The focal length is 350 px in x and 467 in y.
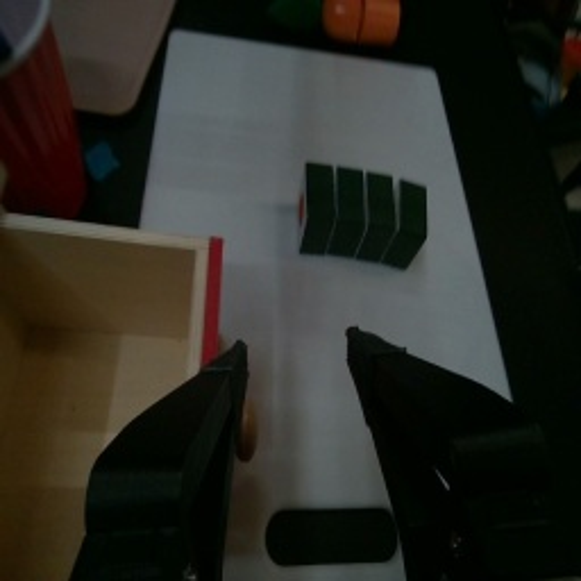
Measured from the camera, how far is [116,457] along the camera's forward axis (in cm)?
7.3

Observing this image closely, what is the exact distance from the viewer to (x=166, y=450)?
75 mm

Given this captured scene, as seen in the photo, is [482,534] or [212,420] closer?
[482,534]

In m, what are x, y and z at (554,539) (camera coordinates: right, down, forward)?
(0.050, 0.035, 0.066)

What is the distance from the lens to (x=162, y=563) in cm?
6.5

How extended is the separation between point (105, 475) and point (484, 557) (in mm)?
74

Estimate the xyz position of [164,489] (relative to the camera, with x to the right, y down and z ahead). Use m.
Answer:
(-0.025, 0.029, 0.069)

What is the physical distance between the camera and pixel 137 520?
0.223 feet

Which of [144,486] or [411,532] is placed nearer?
[144,486]

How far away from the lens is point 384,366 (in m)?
0.11

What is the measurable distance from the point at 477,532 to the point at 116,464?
73 mm

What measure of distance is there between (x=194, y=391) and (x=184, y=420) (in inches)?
0.58

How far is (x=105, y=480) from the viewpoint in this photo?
0.07m

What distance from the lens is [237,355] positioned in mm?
127

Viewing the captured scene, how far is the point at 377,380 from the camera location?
11.4 cm

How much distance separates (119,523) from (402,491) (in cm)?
7.8

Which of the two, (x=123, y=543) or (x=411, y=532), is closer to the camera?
(x=123, y=543)
